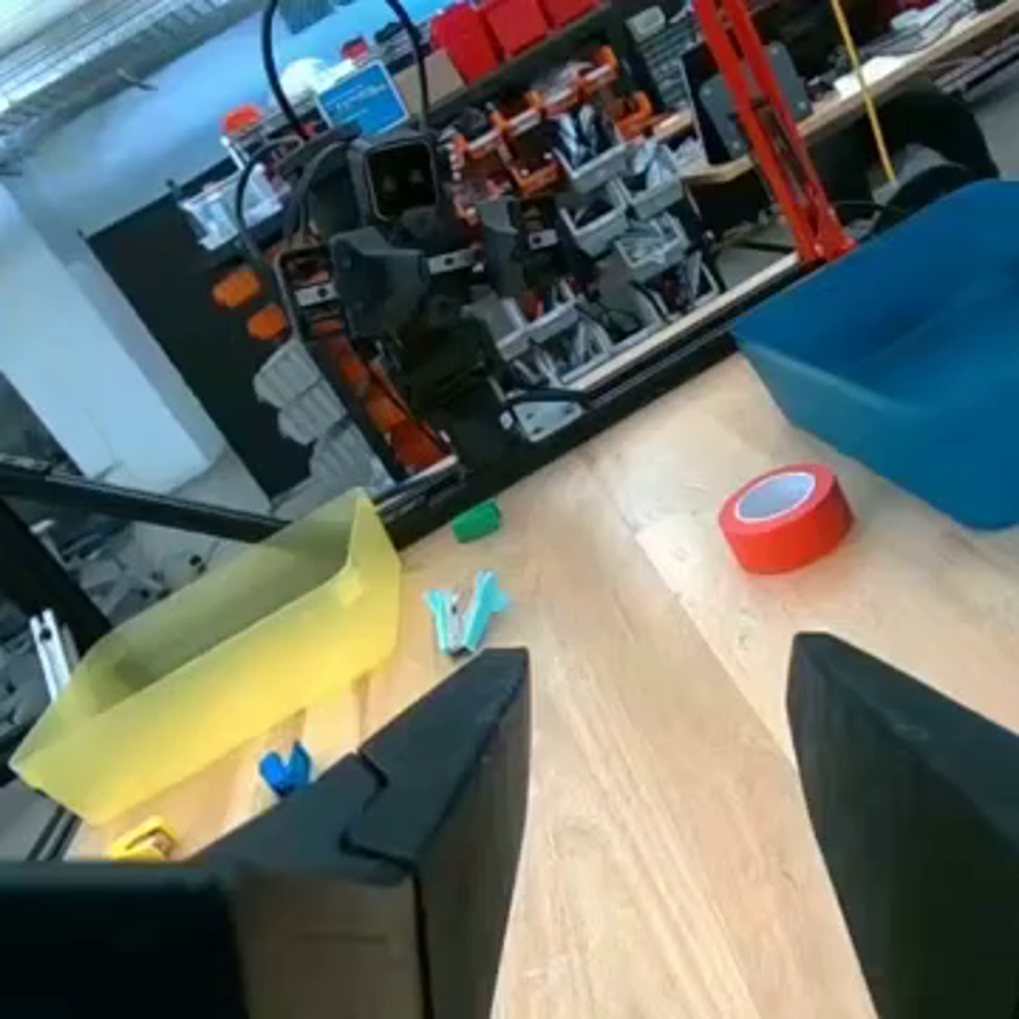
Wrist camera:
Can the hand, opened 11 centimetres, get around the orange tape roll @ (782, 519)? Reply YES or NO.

YES

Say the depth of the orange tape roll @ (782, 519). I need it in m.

~0.431 metres

